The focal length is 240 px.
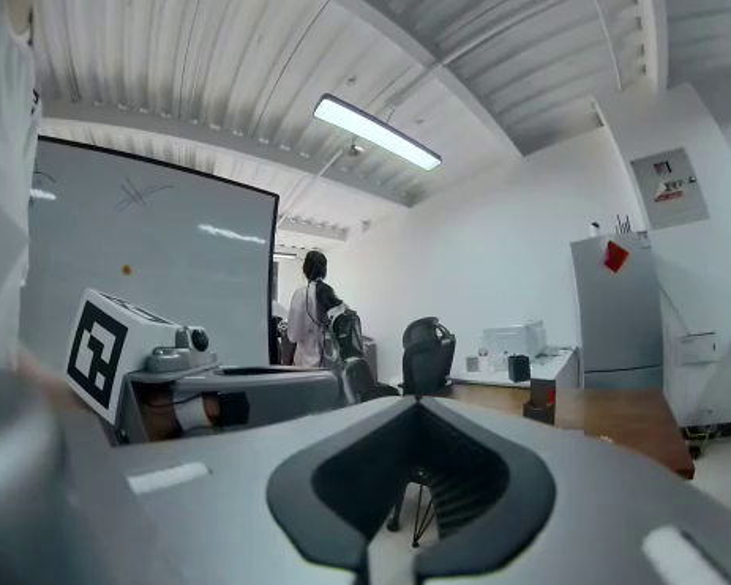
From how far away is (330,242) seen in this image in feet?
15.693

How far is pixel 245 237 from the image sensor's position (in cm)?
102.1

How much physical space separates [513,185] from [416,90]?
4.594ft

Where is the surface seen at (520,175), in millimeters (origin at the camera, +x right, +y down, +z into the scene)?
(1582, -1247, 1977)

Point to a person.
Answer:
(308, 309)

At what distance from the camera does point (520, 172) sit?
1.978m

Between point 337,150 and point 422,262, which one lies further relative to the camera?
point 422,262

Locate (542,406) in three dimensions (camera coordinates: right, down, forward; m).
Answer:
(0.505, 0.355, 0.547)

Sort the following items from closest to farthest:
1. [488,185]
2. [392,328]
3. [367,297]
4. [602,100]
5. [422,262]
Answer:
[602,100], [488,185], [422,262], [392,328], [367,297]

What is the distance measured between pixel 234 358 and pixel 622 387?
2104 millimetres

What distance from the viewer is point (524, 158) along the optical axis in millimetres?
1924

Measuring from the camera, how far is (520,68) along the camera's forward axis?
116.8 cm

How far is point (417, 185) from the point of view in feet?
9.758

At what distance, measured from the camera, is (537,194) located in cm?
183.0

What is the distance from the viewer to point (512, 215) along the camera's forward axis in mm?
2056

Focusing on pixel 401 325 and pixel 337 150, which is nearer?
pixel 337 150

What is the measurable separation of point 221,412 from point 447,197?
3122 millimetres

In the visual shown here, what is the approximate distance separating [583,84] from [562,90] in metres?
0.207
